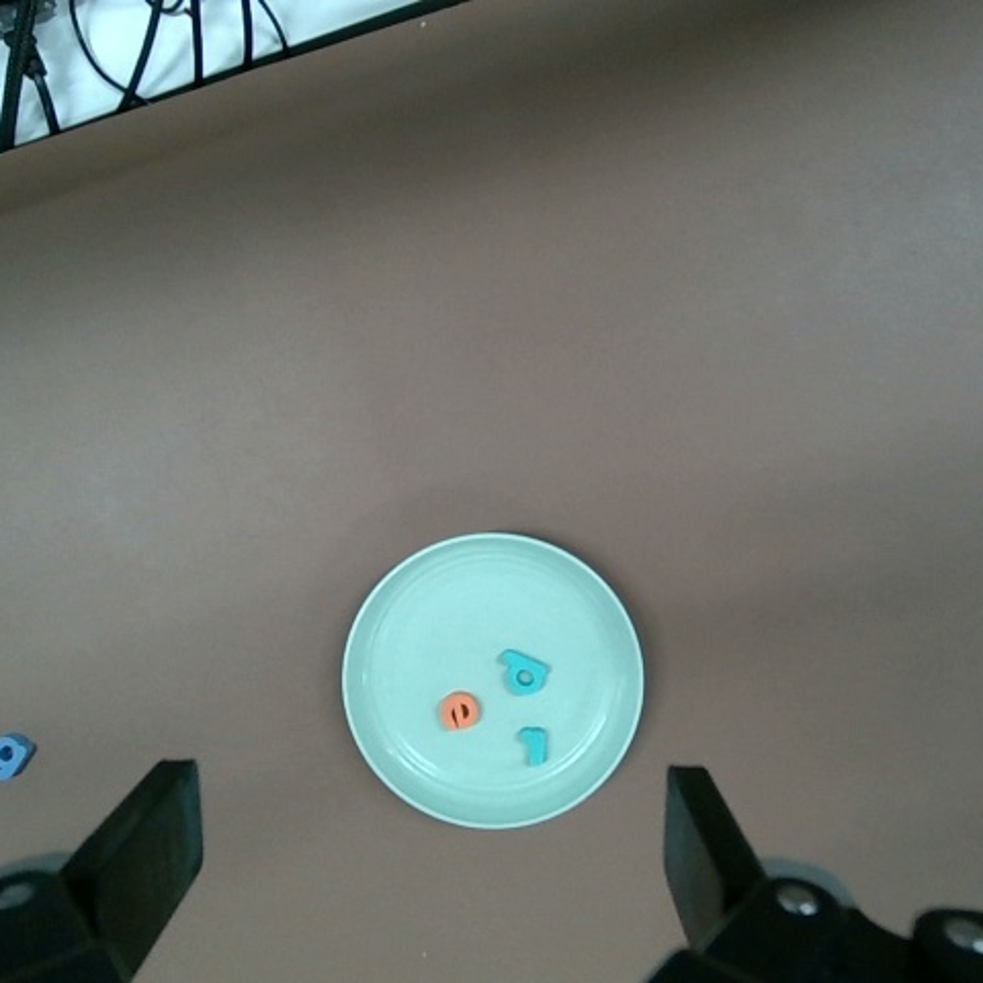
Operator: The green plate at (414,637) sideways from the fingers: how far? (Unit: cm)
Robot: left 3.9
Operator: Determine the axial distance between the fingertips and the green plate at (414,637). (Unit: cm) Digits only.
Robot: 37.1
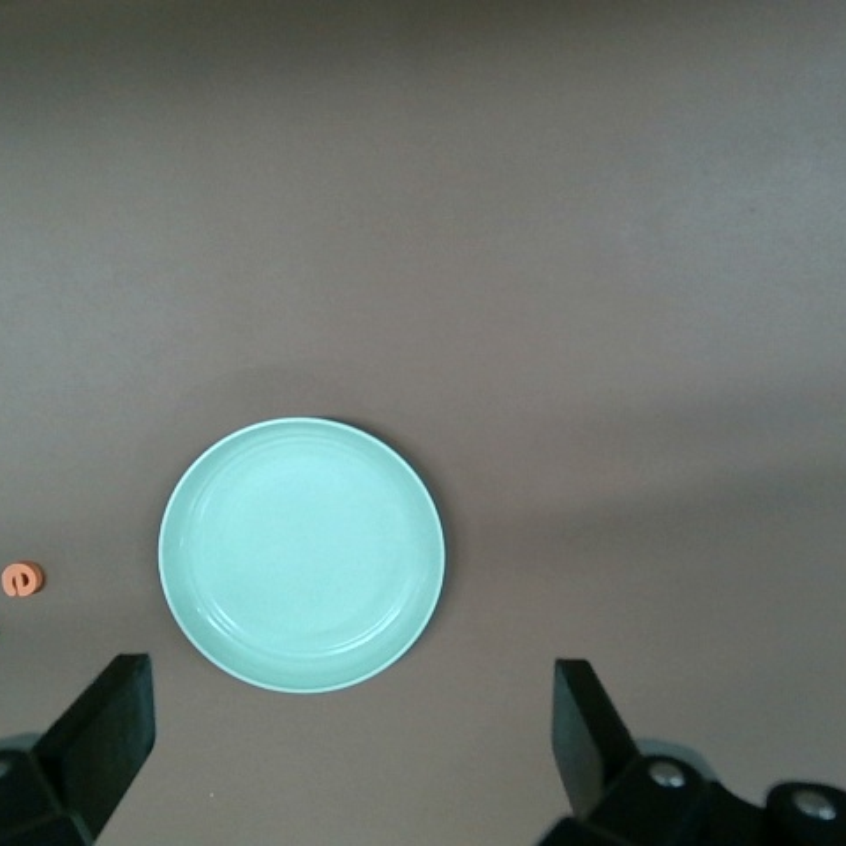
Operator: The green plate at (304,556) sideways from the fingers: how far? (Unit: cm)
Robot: left 5.9
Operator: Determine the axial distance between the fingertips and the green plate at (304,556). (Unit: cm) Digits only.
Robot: 32.5
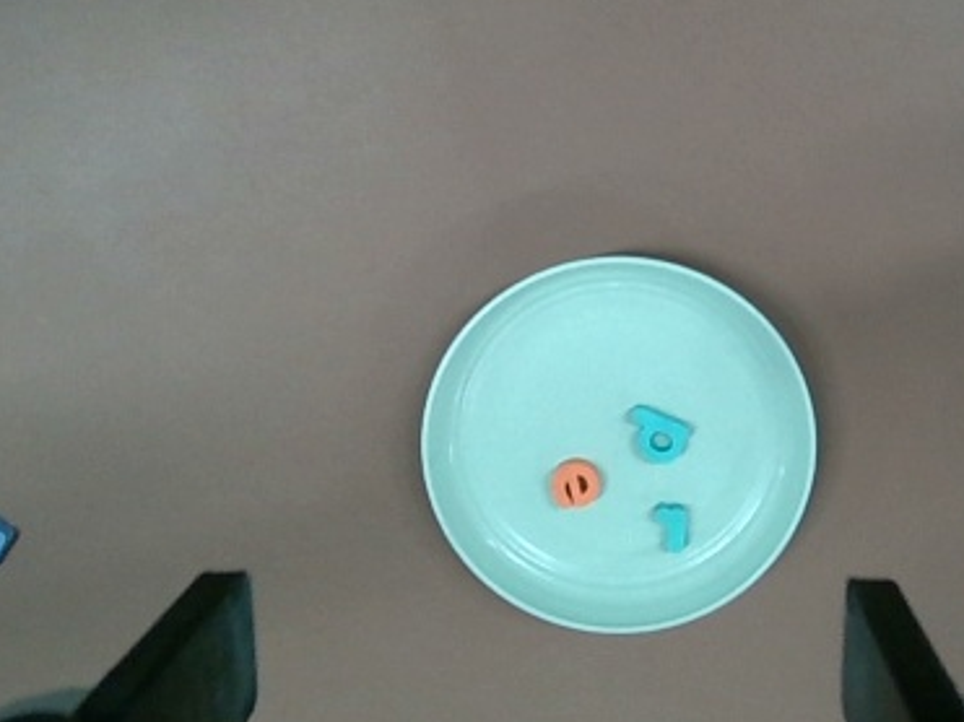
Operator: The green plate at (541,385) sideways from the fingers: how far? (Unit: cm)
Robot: left 2.9
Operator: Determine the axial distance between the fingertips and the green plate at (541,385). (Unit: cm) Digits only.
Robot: 35.4
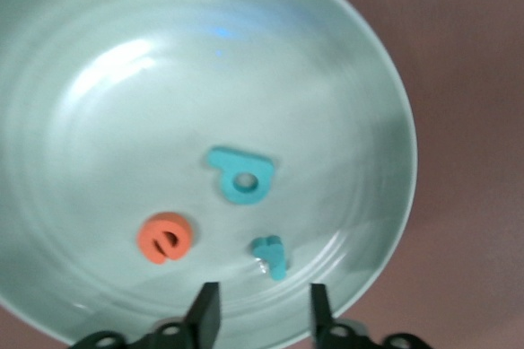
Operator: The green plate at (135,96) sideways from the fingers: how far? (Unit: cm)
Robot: left 5.5
